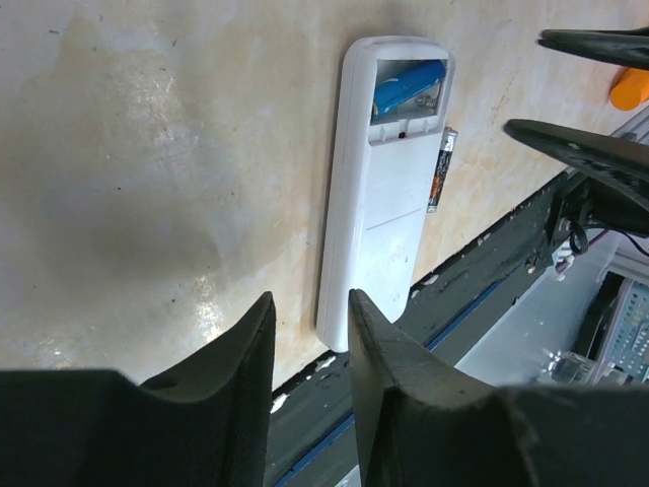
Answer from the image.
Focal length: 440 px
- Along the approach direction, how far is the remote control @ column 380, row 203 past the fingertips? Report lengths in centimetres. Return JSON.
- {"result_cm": 4.2}
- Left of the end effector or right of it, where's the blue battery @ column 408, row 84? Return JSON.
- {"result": "right"}
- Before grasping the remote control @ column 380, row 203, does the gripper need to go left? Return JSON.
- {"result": false}
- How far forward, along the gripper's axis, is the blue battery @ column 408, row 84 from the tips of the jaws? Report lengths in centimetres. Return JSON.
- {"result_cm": 6.6}
